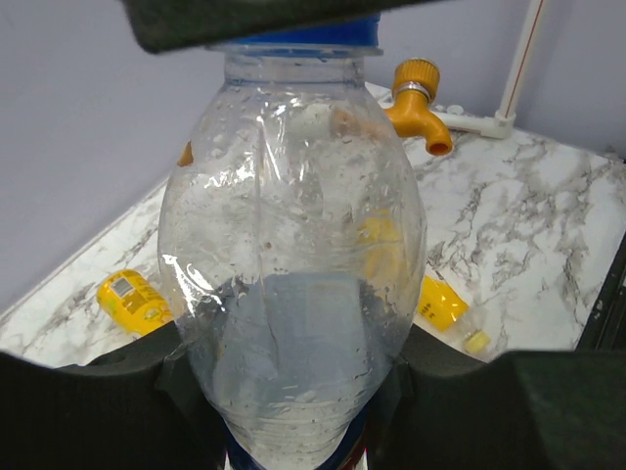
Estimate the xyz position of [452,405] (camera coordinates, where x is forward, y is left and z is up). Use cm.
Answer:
(4.8, -1.7, -2.1)

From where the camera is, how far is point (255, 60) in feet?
0.218

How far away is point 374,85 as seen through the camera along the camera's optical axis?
0.839 m

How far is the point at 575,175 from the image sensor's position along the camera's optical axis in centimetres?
62.4

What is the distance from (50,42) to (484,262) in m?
0.677

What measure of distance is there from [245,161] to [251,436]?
56mm

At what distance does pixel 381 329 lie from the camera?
0.076 metres

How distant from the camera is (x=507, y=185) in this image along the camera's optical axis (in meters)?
0.630

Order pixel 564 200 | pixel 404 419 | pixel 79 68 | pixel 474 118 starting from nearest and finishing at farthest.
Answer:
pixel 404 419 < pixel 79 68 < pixel 564 200 < pixel 474 118

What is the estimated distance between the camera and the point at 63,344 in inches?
22.24

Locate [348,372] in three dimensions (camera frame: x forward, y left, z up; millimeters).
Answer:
(72, -6, -25)

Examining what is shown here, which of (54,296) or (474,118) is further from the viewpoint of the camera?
(474,118)

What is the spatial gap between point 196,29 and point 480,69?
2.600ft

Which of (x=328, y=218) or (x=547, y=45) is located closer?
(x=328, y=218)

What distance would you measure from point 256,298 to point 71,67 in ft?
2.106

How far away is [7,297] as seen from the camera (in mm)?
613

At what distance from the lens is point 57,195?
1.993 ft
